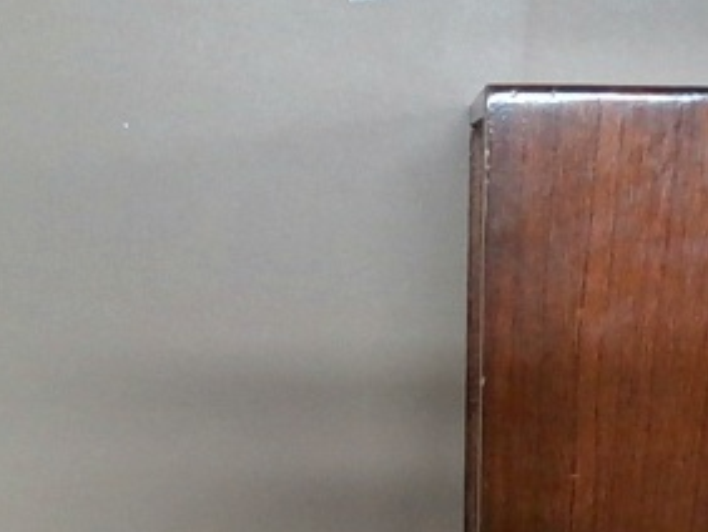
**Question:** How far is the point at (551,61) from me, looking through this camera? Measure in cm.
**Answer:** 55.9

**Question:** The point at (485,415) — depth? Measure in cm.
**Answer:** 37.5

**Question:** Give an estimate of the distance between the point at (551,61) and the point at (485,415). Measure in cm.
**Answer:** 26.2

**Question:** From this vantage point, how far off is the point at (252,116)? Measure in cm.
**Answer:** 57.6

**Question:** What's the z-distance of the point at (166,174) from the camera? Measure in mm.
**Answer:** 584

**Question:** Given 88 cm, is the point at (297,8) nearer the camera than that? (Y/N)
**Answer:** Y

